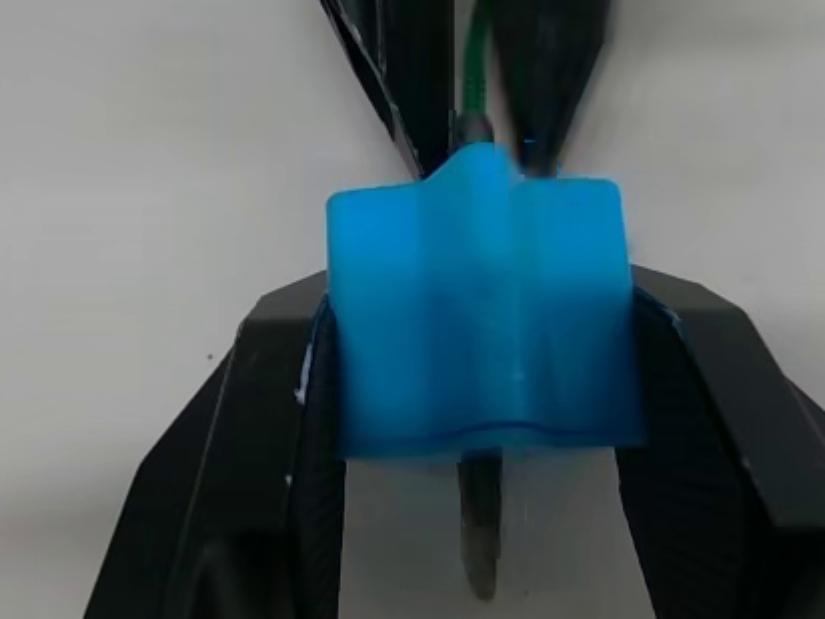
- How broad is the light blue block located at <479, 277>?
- 3.1 cm.
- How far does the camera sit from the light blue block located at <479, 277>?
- 7.6 cm.
